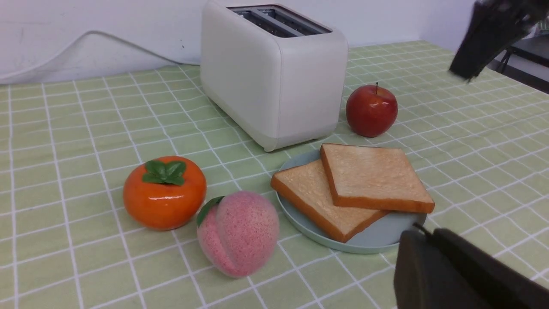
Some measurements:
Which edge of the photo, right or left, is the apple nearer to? Right.
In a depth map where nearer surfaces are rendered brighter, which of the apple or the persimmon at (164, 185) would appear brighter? The persimmon.
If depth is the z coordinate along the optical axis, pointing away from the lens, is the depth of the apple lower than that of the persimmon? No.
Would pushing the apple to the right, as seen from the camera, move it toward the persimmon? No.
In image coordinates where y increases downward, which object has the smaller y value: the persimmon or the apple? The apple.
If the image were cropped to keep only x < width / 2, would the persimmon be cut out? No.
